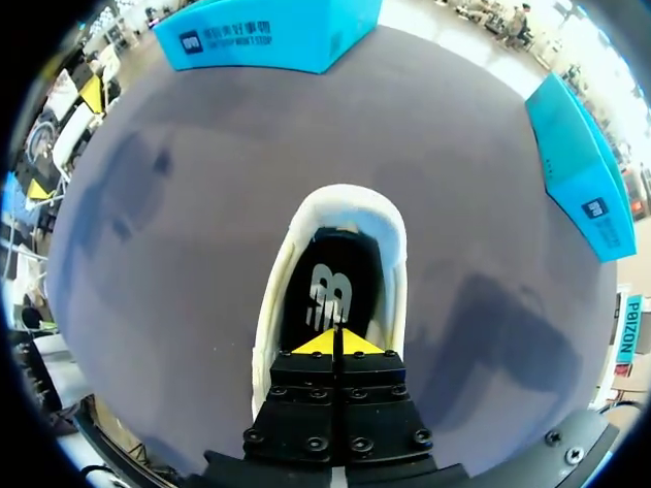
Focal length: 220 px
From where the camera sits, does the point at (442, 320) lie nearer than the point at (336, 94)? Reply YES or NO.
YES
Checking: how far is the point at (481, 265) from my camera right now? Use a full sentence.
The z-distance from the camera to the point at (481, 265) is 0.190 m.
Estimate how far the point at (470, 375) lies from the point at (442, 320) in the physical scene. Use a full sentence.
A string stretched from the point at (442, 320) to the point at (470, 375) would measure 0.083 m.
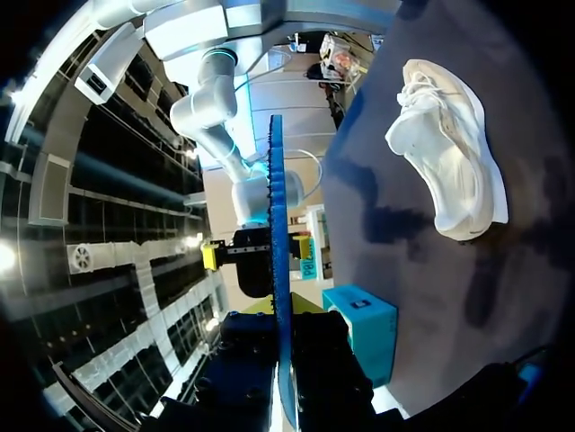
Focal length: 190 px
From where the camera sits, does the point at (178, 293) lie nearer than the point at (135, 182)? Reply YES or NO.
NO
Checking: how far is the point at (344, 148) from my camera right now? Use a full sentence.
The z-distance from the camera to the point at (344, 148) is 0.678 m.
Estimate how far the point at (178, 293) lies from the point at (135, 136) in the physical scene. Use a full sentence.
A string stretched from the point at (135, 136) to the point at (178, 293) would measure 4.290 m.
